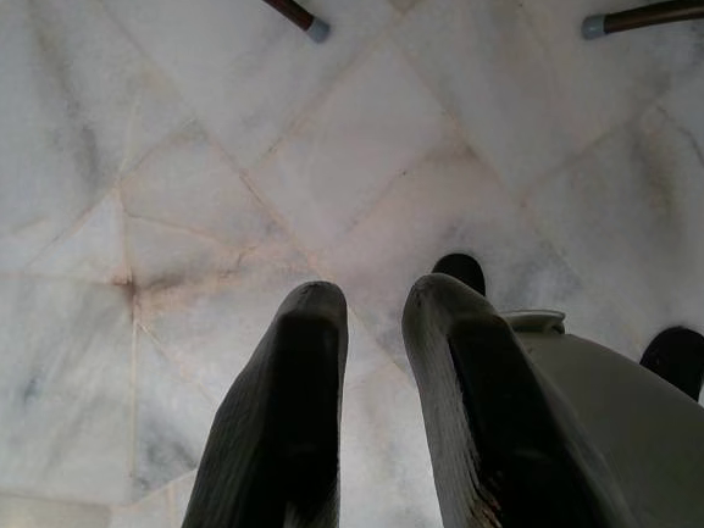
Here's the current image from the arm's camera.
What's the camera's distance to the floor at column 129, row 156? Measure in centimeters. 68.0
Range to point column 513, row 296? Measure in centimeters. 63.9
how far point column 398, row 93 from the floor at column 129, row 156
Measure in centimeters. 37.6
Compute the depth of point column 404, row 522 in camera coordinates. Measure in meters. 0.659
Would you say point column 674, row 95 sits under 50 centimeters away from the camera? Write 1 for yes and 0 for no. 0
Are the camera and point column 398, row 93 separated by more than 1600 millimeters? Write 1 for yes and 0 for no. 0
